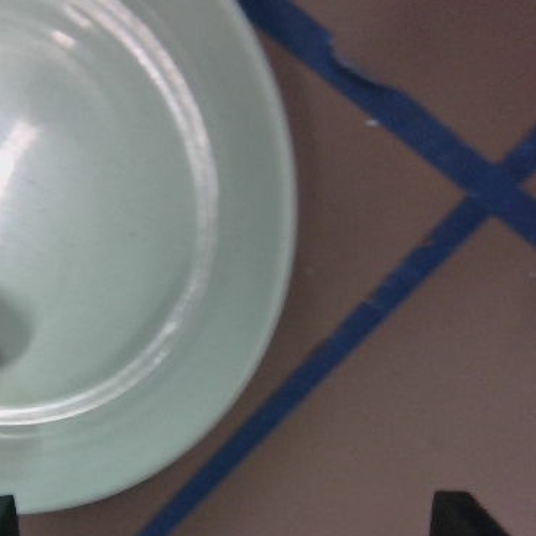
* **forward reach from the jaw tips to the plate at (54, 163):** 6 cm
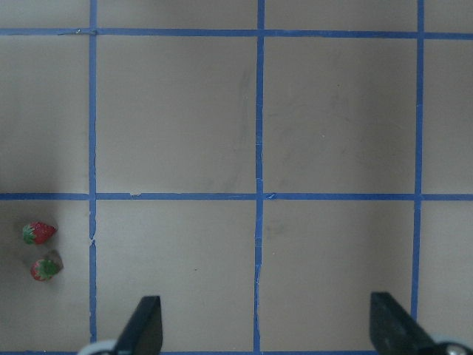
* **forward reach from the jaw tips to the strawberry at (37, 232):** 31 cm
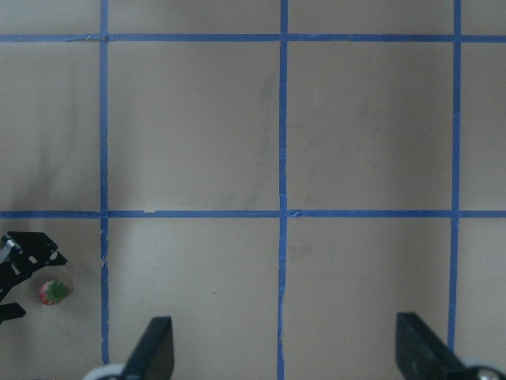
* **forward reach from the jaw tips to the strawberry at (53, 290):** 31 cm
